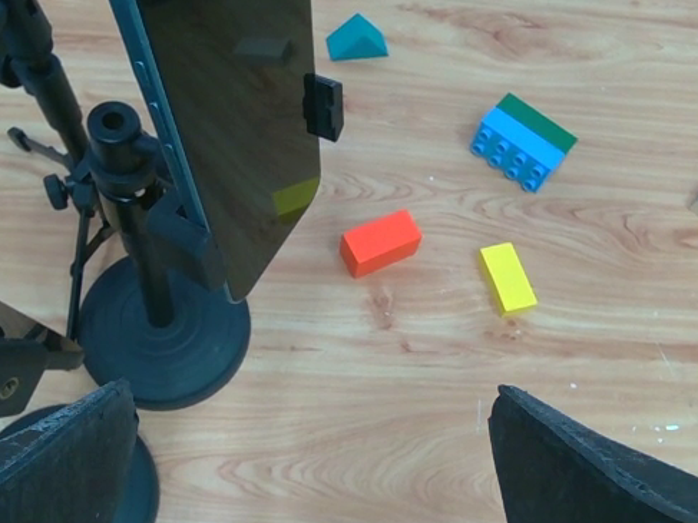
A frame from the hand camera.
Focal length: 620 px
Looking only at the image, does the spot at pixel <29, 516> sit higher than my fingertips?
no
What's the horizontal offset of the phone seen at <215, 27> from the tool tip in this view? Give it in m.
left 0.024 meters
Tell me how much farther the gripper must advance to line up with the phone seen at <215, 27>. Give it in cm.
~7.4 centimeters
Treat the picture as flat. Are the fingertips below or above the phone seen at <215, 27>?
below
